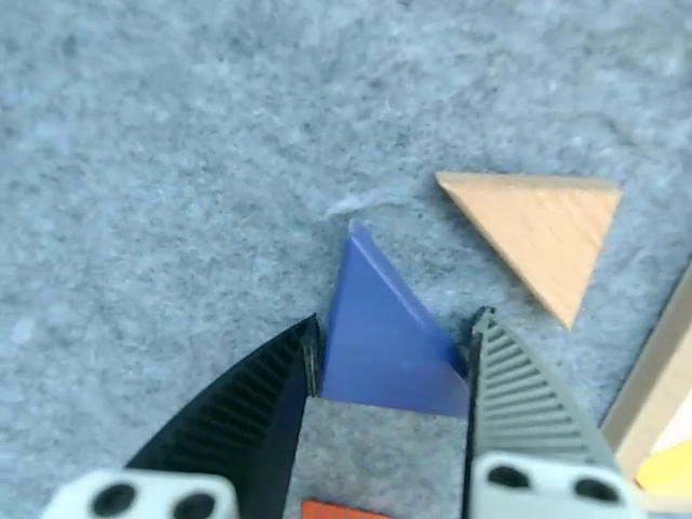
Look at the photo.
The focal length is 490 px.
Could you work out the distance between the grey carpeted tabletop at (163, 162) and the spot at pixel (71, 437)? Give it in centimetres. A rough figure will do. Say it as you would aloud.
ten centimetres
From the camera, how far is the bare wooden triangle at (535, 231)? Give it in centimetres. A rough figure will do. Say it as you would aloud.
ten centimetres
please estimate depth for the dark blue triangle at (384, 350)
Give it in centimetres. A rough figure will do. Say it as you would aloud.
eleven centimetres
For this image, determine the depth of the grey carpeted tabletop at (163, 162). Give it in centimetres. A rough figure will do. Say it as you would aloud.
ten centimetres
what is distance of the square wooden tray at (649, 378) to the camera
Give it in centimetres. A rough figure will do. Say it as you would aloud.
twelve centimetres
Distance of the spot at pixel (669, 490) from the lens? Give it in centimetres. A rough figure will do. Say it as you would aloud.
thirteen centimetres
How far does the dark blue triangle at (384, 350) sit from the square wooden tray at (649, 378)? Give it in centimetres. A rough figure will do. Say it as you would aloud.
seven centimetres
